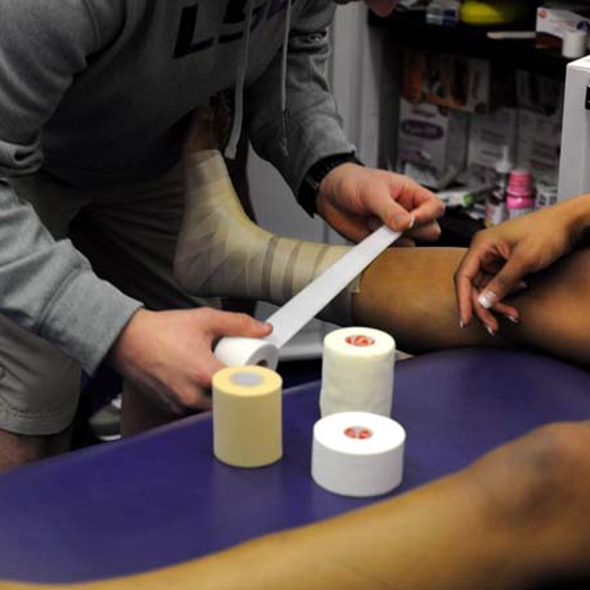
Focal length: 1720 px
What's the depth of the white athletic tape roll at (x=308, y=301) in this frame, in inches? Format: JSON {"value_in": 74.7}
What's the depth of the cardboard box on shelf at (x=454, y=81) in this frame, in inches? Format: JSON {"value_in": 116.2}
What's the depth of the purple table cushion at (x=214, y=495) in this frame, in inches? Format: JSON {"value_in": 67.6}
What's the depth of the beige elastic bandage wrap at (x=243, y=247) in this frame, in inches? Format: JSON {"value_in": 81.4}
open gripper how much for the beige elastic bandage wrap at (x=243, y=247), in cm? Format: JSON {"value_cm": 10.2}
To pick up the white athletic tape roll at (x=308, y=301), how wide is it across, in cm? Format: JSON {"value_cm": 3.1}
